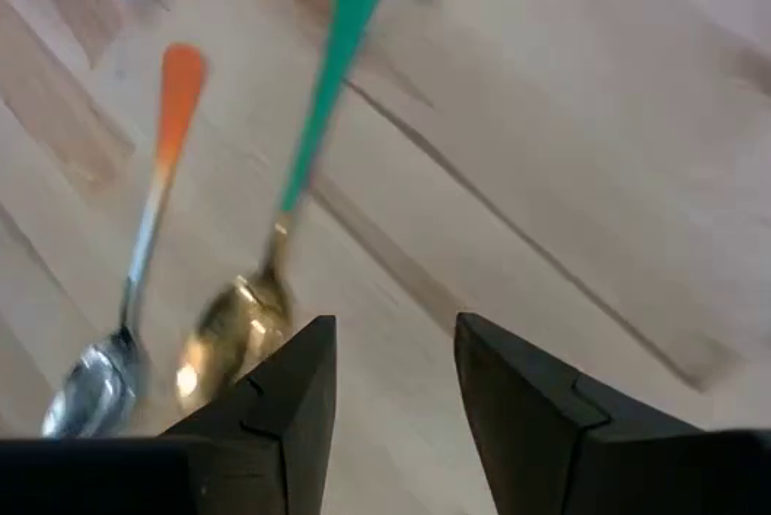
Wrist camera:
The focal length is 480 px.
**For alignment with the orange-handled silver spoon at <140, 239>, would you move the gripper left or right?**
left

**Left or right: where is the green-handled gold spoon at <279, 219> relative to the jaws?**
left

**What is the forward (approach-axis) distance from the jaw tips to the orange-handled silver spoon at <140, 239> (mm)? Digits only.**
126

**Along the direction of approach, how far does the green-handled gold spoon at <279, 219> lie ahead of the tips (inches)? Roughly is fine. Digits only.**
4

